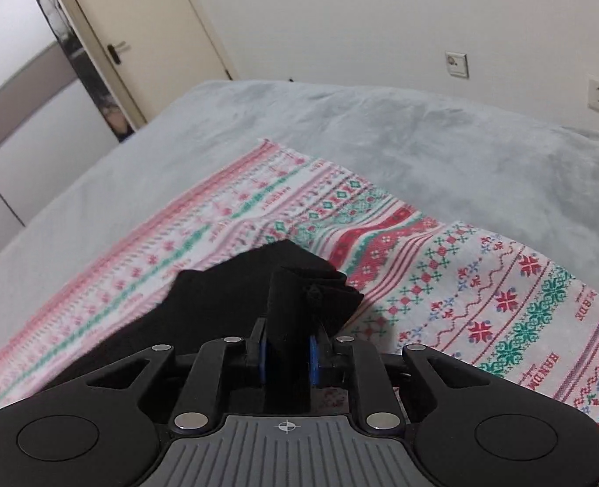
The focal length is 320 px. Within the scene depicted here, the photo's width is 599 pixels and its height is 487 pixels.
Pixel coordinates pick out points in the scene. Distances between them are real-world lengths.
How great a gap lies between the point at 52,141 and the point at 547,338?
6.750ft

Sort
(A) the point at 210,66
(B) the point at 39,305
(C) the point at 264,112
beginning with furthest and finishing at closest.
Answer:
(A) the point at 210,66 → (C) the point at 264,112 → (B) the point at 39,305

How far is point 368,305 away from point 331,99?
1.351 feet

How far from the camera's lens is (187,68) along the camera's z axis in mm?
1909

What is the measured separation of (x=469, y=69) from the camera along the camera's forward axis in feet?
2.909

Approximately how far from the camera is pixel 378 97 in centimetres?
45.2

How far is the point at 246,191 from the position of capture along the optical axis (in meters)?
0.406

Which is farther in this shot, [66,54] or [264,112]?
[66,54]

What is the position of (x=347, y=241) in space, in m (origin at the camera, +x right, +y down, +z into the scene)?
(0.039, -0.002, 0.271)

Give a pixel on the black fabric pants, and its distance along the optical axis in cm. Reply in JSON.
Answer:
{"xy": [288, 289], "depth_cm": 12.6}

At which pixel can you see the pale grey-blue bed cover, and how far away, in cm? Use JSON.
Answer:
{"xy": [418, 149], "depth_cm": 33.2}

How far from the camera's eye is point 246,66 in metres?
1.960

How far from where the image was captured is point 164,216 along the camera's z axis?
0.447 meters

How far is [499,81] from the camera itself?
2.711 ft

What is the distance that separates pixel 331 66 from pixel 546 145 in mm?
1383

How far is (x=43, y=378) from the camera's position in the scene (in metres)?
0.292

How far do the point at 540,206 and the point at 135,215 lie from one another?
55.0 centimetres

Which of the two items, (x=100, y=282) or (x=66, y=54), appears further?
(x=66, y=54)

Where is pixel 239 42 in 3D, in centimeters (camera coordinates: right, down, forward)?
(-37.0, -127.9, 181.7)
